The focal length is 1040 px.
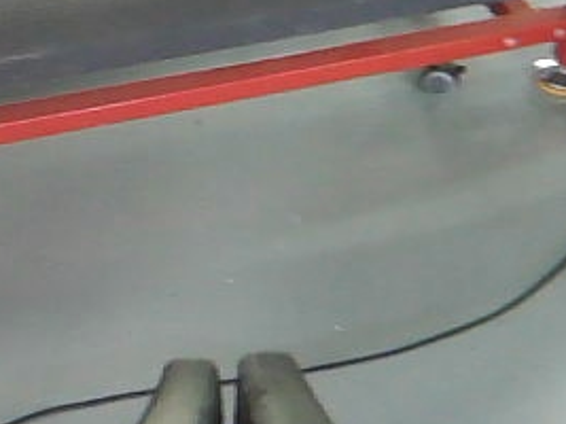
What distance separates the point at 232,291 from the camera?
1.455 metres

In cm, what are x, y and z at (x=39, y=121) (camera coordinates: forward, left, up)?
(143.6, 33.9, 12.5)

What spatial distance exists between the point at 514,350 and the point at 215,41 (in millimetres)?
906

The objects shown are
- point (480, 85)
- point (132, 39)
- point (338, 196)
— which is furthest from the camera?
point (480, 85)

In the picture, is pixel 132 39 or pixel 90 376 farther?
pixel 90 376

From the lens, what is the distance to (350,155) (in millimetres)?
1634

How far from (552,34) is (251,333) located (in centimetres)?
70.4

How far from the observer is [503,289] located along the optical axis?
4.824ft

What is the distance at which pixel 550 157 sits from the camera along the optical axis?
5.378ft

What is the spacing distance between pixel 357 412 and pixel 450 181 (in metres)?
0.440

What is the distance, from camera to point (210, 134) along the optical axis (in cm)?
166.0

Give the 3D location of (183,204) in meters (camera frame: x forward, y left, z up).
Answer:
(1.559, 0.150, 0.011)

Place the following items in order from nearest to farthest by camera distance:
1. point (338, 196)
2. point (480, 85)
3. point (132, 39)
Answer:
point (132, 39) < point (338, 196) < point (480, 85)

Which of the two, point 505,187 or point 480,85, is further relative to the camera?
point 480,85

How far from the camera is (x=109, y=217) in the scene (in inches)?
60.64

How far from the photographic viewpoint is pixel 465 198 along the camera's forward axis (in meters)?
1.581

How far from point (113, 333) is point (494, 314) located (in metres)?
0.514

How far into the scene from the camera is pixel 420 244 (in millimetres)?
1519

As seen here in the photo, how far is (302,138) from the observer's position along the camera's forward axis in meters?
1.657

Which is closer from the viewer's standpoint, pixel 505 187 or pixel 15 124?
pixel 15 124

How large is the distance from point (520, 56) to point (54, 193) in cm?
81.4

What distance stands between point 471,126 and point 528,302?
1.158ft

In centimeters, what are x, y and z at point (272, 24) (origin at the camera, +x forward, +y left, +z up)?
(60.6, 0.6, 10.9)
